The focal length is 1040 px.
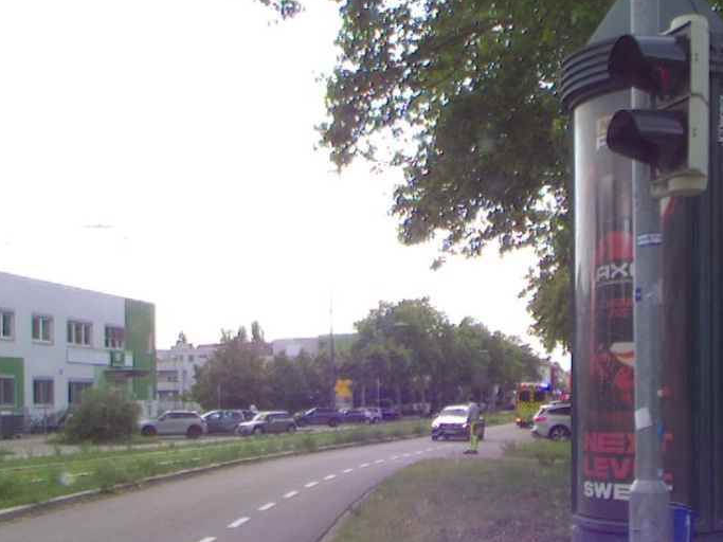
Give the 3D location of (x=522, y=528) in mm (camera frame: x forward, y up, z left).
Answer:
(11623, -2830, -1847)

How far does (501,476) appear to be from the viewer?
18252mm

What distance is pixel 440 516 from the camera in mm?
12809

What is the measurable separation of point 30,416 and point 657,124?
182ft

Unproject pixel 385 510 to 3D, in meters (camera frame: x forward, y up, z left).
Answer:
(13.63, -3.07, -0.33)

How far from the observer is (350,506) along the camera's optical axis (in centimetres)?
1559

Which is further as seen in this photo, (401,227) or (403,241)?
(403,241)

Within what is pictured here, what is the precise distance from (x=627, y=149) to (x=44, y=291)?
6527 centimetres

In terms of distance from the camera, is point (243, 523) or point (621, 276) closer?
point (621, 276)

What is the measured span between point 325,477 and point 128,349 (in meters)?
57.5

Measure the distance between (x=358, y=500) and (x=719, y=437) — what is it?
30.1 ft

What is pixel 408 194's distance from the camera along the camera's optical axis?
22.0 meters

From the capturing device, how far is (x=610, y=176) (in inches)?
344

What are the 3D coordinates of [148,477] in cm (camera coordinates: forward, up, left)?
(1932, -374, 400)

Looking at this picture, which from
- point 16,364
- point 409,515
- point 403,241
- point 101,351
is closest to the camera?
point 409,515

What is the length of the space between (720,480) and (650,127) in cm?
508

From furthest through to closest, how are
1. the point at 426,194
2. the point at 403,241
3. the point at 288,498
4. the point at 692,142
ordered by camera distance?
the point at 403,241 > the point at 426,194 > the point at 288,498 > the point at 692,142

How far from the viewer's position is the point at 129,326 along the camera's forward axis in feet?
251

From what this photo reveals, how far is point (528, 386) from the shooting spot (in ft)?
229

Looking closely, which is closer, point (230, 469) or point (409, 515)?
point (409, 515)

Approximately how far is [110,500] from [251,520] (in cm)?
355

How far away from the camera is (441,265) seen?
25.0m

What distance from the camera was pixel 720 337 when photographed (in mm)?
8244
